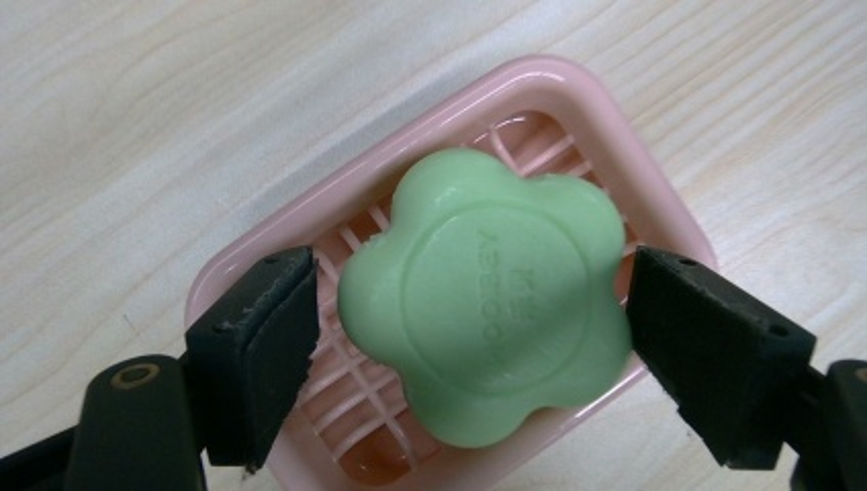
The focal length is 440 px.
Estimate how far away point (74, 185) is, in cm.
13.8
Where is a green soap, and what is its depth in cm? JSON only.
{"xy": [479, 305], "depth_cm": 8.9}
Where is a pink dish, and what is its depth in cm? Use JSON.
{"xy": [536, 115], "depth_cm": 12.5}
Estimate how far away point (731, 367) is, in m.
0.07
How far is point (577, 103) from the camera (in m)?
0.11
